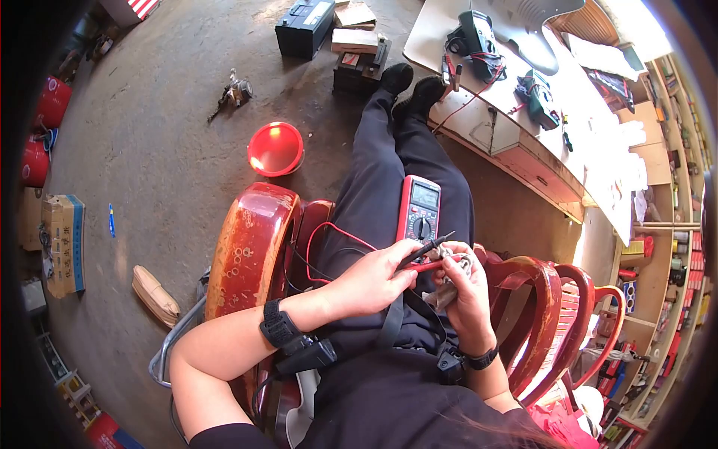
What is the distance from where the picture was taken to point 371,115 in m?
0.655

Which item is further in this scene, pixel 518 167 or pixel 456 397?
pixel 518 167

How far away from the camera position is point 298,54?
787 mm

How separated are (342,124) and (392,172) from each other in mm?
506

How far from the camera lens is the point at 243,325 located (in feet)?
0.682

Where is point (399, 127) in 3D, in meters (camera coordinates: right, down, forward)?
(0.118, -0.369, 0.815)

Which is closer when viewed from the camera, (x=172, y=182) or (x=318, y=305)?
(x=318, y=305)

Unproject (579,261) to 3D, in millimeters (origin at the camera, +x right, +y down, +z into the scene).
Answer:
(1610, 276, 1185)

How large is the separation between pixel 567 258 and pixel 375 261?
163.9cm

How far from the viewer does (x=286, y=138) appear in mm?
730

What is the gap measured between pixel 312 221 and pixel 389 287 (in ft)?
1.076

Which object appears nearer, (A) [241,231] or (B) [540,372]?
(A) [241,231]

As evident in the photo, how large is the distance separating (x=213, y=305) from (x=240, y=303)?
43mm

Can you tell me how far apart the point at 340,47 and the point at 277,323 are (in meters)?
0.831

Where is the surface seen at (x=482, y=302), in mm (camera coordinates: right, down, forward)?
(152, 104, 267)

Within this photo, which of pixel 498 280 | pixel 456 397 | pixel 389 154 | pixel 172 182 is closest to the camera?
pixel 456 397

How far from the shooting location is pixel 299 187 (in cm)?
81.8

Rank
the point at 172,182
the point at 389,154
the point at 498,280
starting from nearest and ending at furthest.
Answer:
the point at 389,154
the point at 498,280
the point at 172,182

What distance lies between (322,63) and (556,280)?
1160 millimetres

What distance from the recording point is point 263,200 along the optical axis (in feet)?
1.005

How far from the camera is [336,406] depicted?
0.808ft

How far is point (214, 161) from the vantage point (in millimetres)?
767

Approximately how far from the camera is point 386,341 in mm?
379
